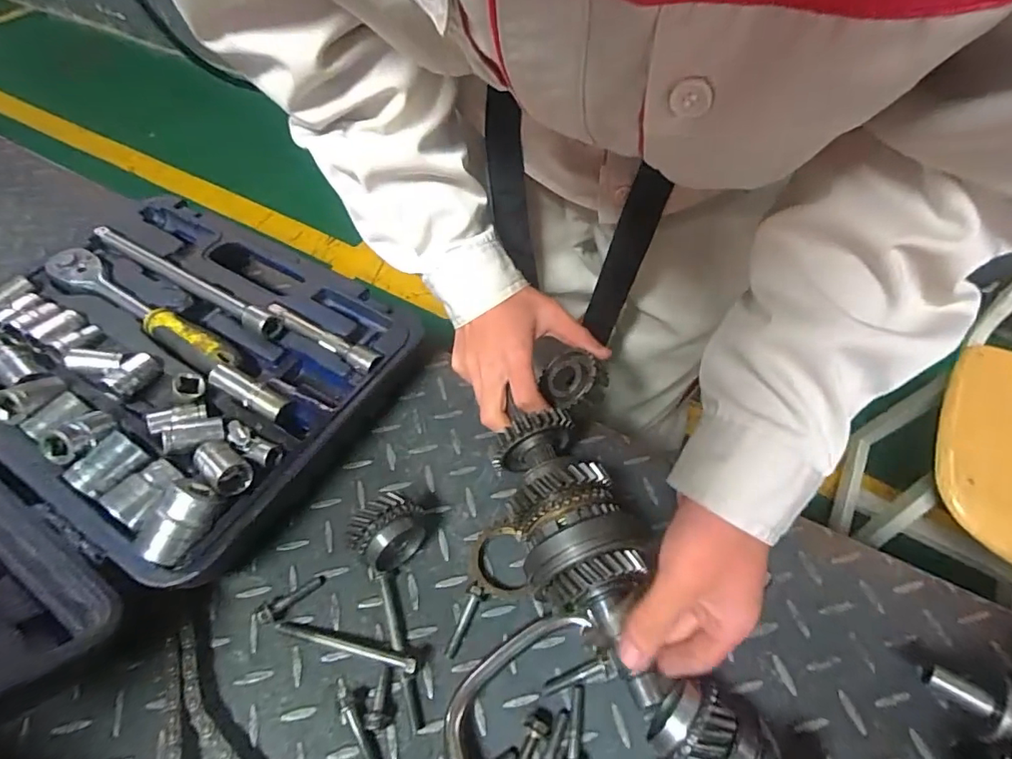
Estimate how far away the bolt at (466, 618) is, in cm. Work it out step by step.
Edge pixels: (481, 588), (445, 656)
Actual size ≈ 5.1 cm
Size in the image = sqrt((481 - 445)^2 + (656 - 588)^2) = 77 px
Focal length ≈ 510 px
Distance from the camera = focal length * actual size / size in the image = 510 * 5.1 / 77 = 33.8 cm
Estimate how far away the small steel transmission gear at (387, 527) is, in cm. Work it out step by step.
Edge pixels: (361, 560), (421, 506)
Actual size ≈ 5.7 cm
Size in the image = sqrt((421 - 361)^2 + (560 - 506)^2) = 81 px
Distance from the camera = focal length * actual size / size in the image = 510 * 5.7 / 81 = 35.9 cm
